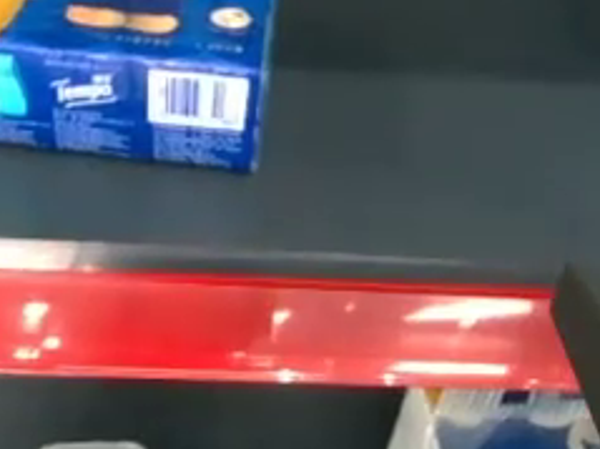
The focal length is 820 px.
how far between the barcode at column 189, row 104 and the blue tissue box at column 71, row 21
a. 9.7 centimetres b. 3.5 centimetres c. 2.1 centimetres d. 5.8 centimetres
d
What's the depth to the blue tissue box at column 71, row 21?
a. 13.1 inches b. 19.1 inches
a
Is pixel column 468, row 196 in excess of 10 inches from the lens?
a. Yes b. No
a
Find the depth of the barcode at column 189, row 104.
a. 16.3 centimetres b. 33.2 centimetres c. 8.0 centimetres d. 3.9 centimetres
b
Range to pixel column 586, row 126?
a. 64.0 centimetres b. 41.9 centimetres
b
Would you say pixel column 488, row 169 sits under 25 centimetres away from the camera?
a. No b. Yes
a
